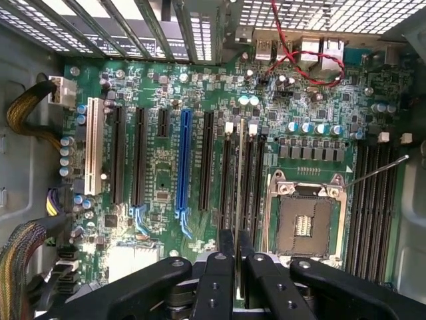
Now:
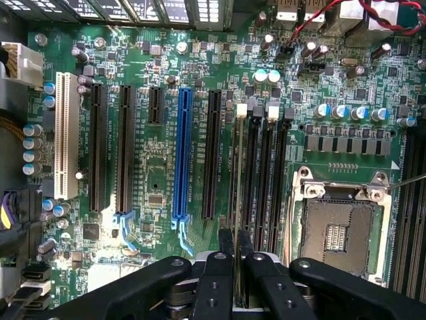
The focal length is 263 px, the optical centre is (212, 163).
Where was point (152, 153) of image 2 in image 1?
[159, 159]
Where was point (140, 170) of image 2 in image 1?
[150, 172]
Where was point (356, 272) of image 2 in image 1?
[320, 253]
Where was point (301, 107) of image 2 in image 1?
[275, 124]
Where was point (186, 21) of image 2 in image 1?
[187, 57]
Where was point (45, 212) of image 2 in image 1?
[76, 205]
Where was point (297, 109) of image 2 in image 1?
[272, 125]
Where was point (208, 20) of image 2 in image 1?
[203, 59]
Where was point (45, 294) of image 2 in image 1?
[75, 270]
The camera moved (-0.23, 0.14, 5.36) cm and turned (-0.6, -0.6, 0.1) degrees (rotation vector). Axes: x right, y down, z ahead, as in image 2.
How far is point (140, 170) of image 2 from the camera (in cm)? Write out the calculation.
In image 1: (150, 172)
Lens distortion: small
Corrected for the turn = (150, 172) rotated by (0.6, 0.6, -0.1) degrees = (153, 169)
Disparity in x = 153 - 140 = 13 px
Pixels from centre = 153 - 212 = -59 px
Depth = (focal length · move right - pixels from centre · move ahead) / disparity = (263 · (-0.23) - (-59) · 5.36) / 13 = (-60.49 - (-316.24)) / 13 = 255.75 / 13 = 19.7 cm
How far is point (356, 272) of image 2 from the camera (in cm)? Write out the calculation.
In image 1: (320, 253)
Lens distortion: small
Corrected for the turn = (320, 253) rotated by (0.6, 0.6, -0.1) degrees = (323, 250)
Disparity in x = 323 - 356 = -33 px
Pixels from centre = 323 - 212 = 111 px
Depth = (focal length · move right - pixels from centre · move ahead) / disparity = (263 · (-0.23) - 111 · 5.36) / (-33) = (-60.49 - 594.96) / (-33) = -655.45 / (-33) = 19.9 cm
